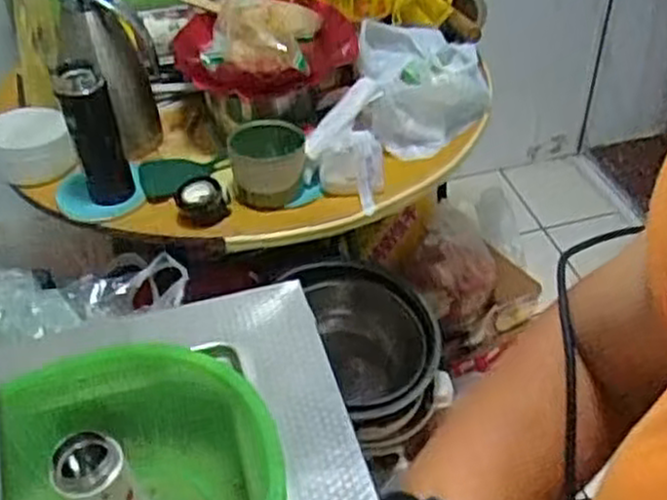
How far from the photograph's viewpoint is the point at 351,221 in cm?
104.8

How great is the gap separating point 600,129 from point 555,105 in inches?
6.75

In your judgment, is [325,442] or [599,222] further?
[599,222]

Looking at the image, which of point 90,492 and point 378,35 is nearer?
point 90,492

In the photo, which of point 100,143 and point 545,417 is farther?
point 100,143

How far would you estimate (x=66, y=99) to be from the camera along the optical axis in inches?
38.26

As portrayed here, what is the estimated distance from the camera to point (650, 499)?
0.919 feet

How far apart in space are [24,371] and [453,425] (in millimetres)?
597

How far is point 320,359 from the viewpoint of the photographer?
90.3cm

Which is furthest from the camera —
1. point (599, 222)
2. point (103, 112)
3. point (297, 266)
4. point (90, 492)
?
point (599, 222)

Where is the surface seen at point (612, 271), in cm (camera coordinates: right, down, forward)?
(14.7, 1.1, 40.0)

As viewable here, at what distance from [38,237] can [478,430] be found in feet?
4.639

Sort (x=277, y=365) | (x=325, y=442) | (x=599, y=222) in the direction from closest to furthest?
1. (x=325, y=442)
2. (x=277, y=365)
3. (x=599, y=222)

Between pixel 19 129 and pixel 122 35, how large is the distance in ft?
0.617

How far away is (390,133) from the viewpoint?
110.2 cm

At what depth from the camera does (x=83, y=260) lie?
1.717 meters

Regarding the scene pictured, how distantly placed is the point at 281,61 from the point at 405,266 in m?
0.636

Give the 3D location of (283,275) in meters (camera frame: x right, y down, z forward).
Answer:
(-0.095, 0.049, 1.483)

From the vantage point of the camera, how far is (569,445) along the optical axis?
0.398 meters

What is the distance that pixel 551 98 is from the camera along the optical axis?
1.912 meters

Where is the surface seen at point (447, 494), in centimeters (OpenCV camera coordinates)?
(5.8, 12.6, 39.3)

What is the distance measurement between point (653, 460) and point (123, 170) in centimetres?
89.6

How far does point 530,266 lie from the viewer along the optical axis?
1.927 m
